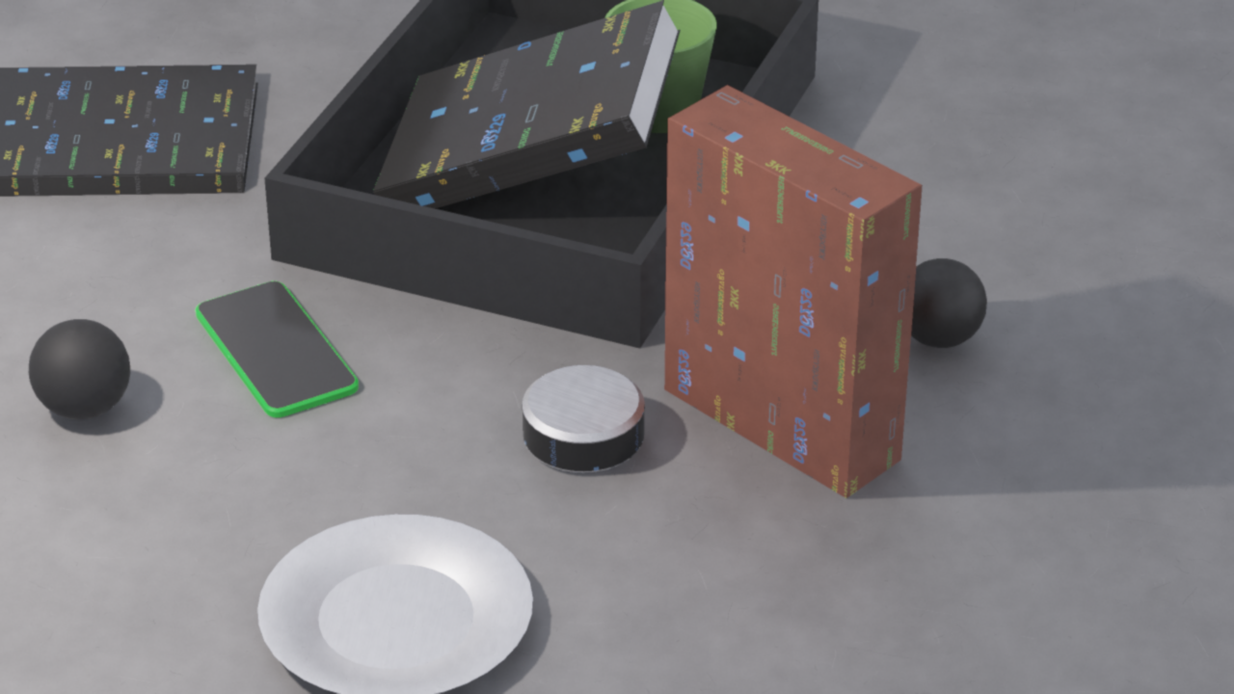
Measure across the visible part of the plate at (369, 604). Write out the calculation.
Real span ≈ 17.7 cm
Endpoints: (258, 604), (531, 604)
Span in pixels = 531 - 258 = 273 px
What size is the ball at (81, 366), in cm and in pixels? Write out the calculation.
Real span ≈ 7.0 cm
Endpoints: (43, 405), (115, 333)
Span in pixels = sqrt((115 - 43)^2 + (405 - 333)^2) = 102 px
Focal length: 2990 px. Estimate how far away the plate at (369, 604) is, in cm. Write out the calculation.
Distance from the camera = focal length * real span / span in pixels = 2990 * 17.7 / 273 = 193.9 cm
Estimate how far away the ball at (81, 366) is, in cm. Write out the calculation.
Distance from the camera = focal length * real span / span in pixels = 2990 * 7.0 / 102 = 205.2 cm
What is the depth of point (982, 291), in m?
2.152
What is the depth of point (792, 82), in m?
2.410
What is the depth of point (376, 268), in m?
2.229
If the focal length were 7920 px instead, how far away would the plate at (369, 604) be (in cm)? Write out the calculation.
Distance from the camera = focal length * real span / span in pixels = 7920 * 17.7 / 273 = 513.5 cm
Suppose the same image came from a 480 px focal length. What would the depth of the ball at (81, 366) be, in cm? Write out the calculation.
Distance from the camera = focal length * real span / span in pixels = 480 * 7.0 / 102 = 32.9 cm
